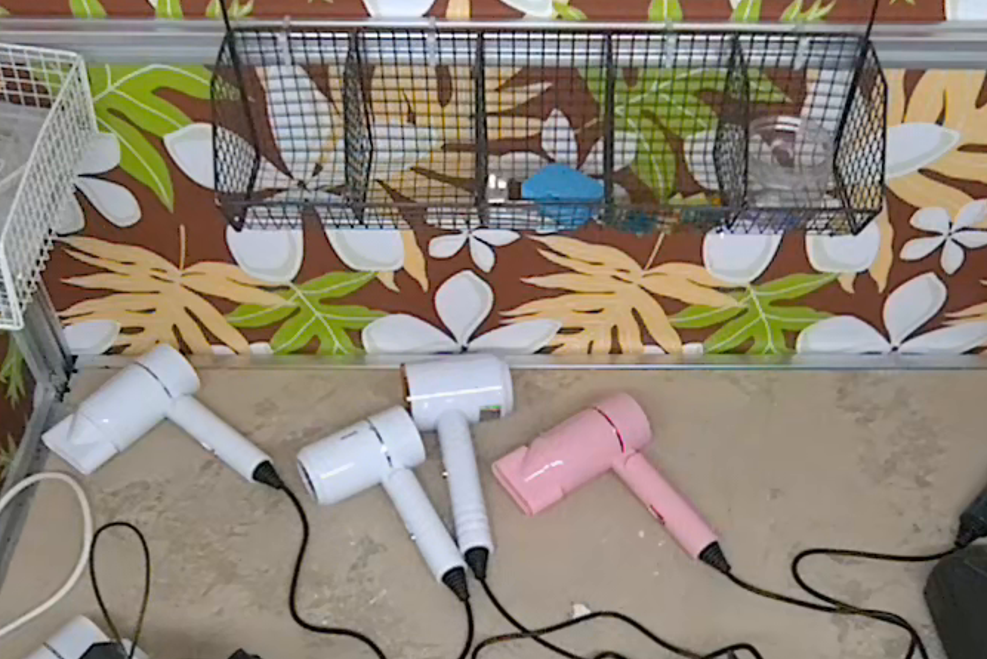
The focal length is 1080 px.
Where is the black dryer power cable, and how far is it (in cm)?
(955, 547), 107.2 cm
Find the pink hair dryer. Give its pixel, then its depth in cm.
(605, 437), 109.3 cm
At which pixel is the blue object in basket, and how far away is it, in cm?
(568, 197), 95.7 cm
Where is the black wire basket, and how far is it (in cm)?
(654, 113), 99.9 cm
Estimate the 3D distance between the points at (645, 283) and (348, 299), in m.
0.330
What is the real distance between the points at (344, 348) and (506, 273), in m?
0.226
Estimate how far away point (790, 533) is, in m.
1.090
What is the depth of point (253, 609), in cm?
102.7
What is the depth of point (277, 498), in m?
1.110
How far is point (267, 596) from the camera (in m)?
1.045
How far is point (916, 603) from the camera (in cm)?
103.2
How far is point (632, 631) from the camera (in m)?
1.010
